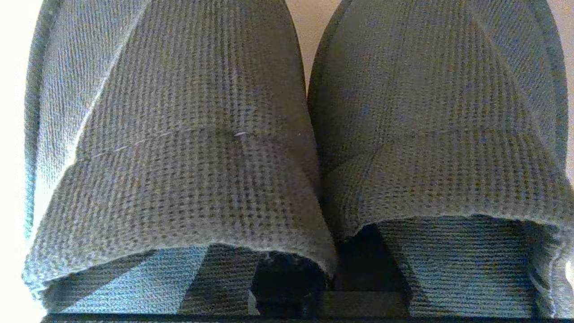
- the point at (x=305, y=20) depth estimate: 16.8 centimeters
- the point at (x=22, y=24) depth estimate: 15.9 centimeters
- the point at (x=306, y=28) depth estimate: 16.7 centimeters
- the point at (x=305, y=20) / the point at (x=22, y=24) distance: 15.7 centimeters
